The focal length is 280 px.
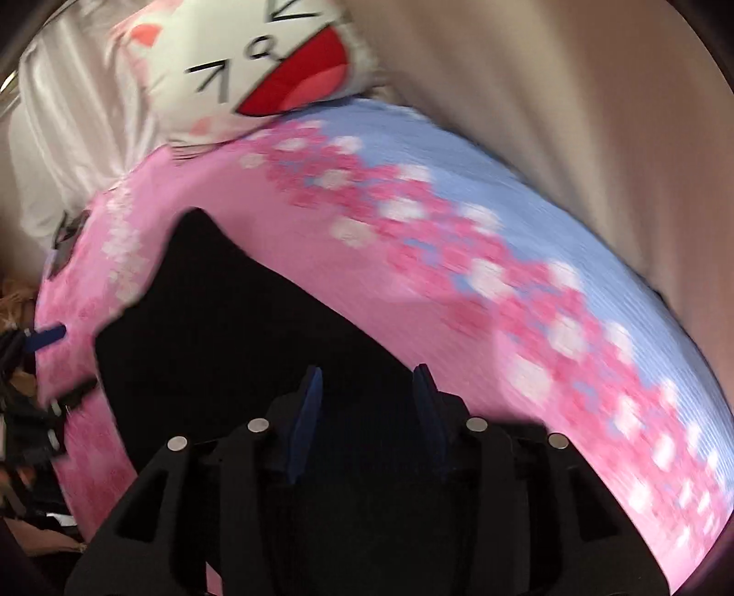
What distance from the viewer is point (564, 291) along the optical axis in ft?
0.64

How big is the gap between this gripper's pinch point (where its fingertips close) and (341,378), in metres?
0.04

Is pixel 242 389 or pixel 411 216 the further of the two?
pixel 411 216

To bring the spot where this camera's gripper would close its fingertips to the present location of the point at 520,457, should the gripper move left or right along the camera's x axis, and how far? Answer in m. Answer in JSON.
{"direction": "right", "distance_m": 0.042}

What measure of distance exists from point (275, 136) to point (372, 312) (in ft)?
0.87

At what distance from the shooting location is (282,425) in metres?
0.08

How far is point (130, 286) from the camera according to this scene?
200 millimetres

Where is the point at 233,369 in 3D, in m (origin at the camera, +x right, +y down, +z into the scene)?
(-0.084, 0.043, 0.162)

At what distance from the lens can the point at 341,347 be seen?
0.18 meters

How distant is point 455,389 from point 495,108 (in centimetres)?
27.5

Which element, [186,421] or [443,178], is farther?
[443,178]

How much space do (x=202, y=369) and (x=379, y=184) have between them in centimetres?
21.1

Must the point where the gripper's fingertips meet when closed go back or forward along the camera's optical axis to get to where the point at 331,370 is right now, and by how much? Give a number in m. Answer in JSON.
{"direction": "forward", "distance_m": 0.039}

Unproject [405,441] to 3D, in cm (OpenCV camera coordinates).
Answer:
(2.3, 8.1, 14.8)

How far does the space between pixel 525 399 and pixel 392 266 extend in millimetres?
134

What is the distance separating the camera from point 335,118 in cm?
31.4

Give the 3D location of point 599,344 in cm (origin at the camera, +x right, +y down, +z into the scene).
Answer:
(19.2, 3.6, 17.2)

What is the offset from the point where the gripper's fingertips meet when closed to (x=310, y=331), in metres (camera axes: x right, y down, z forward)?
(-0.037, -0.017, 0.051)

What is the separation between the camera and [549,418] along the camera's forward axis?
15.3cm

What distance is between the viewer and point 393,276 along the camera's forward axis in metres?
0.20

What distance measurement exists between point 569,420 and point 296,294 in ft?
0.72

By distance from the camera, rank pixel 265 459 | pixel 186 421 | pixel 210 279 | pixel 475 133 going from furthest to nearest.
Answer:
1. pixel 475 133
2. pixel 210 279
3. pixel 186 421
4. pixel 265 459

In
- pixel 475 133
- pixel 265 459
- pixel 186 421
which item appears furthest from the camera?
pixel 475 133

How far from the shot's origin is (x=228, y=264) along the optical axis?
208mm

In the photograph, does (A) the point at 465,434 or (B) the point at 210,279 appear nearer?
(A) the point at 465,434

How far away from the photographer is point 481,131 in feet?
0.87

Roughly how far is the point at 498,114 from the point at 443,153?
0.262 feet
